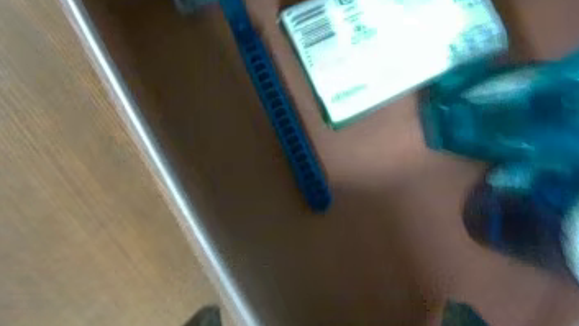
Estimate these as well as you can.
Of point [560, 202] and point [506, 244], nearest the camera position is point [560, 202].
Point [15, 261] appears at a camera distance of 24.4 cm.
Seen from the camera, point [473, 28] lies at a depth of 22.7 cm.
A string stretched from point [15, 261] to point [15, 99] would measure 7.2 cm.
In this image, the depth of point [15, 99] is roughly 24.0 cm.
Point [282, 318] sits 25.4 cm from the camera.
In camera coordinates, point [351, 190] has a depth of 25.4 cm.
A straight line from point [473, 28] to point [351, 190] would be 9.2 cm long.
